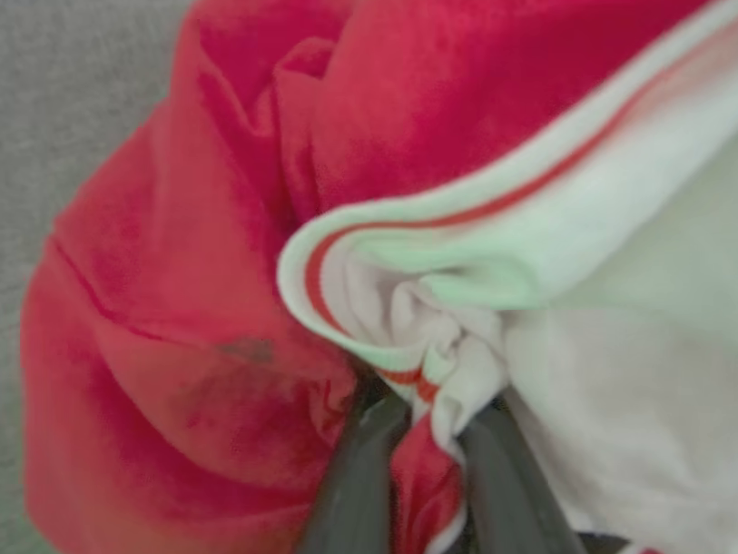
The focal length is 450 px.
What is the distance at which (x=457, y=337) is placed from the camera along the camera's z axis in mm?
91

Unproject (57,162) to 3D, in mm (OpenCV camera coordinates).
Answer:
(-76, -28, 117)

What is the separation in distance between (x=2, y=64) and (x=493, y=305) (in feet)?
0.444

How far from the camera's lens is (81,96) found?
0.388ft

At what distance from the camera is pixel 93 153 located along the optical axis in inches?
4.59

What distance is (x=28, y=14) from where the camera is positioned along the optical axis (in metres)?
0.121

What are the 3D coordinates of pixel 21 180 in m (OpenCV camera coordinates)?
(-0.084, -0.024, 0.117)

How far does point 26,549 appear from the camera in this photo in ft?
0.379

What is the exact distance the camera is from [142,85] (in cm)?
11.7

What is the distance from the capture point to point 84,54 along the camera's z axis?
12.0cm

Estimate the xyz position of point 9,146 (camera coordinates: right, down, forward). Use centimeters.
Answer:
(-8.8, -3.2, 11.7)

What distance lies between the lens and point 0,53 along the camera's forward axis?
4.72 inches

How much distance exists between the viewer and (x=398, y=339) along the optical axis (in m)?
0.092
